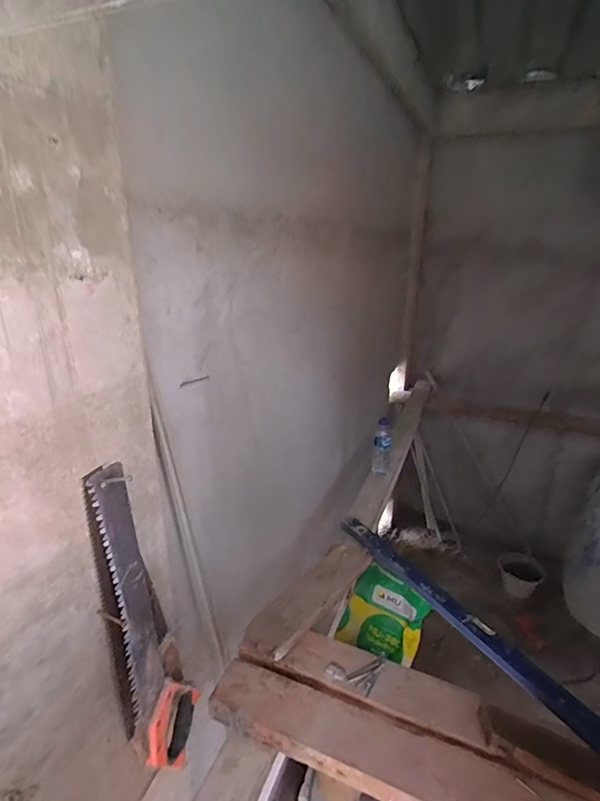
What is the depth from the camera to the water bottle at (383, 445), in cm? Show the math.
Edges: (384, 417), (380, 474)
Real size across the line of sight: about 21.1 cm
Size in the image = sqrt((384 - 380)^2 + (474 - 417)^2) = 57 px
Focal length: about 420 px
Distance from the camera = focal length * real size / size in the image = 420 * 21.1 / 57 = 155.5 cm
